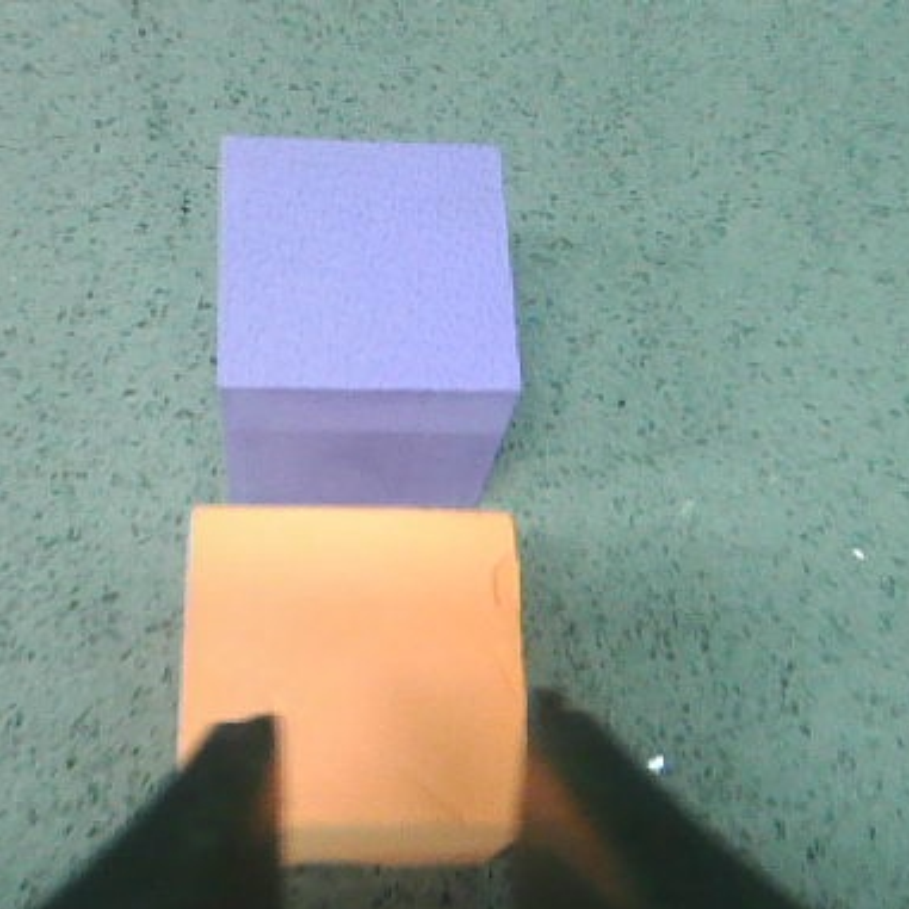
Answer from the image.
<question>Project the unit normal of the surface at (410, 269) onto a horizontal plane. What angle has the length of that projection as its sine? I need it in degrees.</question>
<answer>1</answer>
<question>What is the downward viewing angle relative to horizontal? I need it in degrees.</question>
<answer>63</answer>
